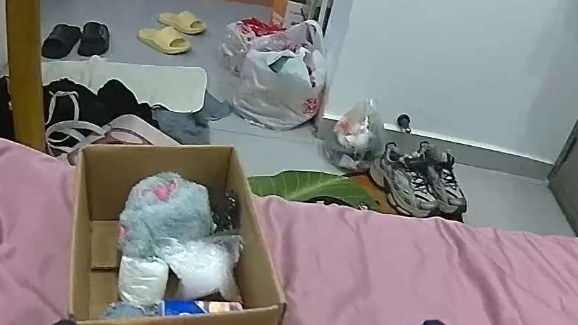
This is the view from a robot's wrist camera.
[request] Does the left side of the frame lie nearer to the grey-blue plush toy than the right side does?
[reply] Yes.
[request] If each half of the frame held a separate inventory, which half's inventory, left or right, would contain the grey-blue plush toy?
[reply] Left.
